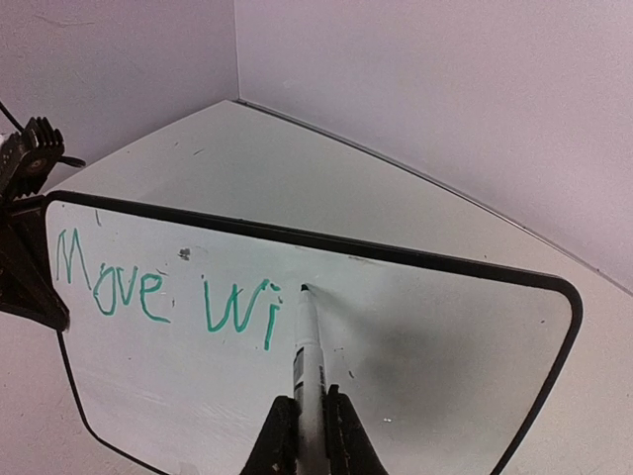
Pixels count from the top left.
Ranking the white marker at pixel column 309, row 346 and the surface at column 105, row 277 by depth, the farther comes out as the surface at column 105, row 277.
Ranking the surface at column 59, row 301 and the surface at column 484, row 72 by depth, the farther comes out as the surface at column 484, row 72.
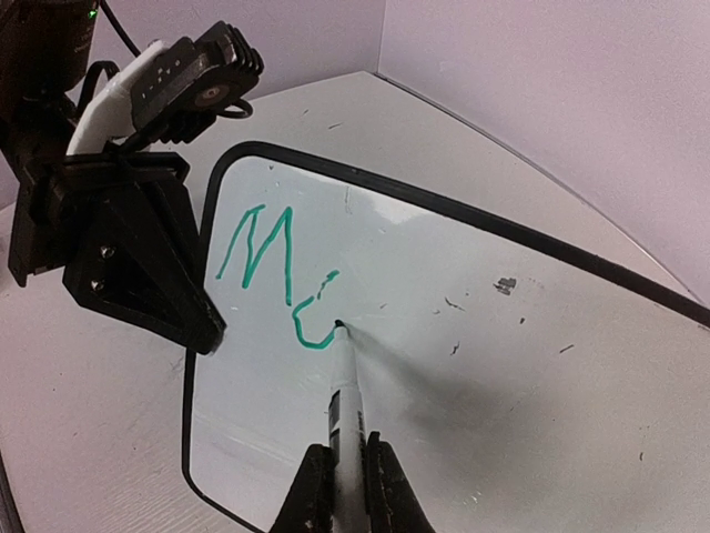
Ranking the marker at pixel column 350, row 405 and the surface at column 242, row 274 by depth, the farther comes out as the surface at column 242, row 274.
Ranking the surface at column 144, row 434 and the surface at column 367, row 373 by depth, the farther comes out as the surface at column 144, row 434.
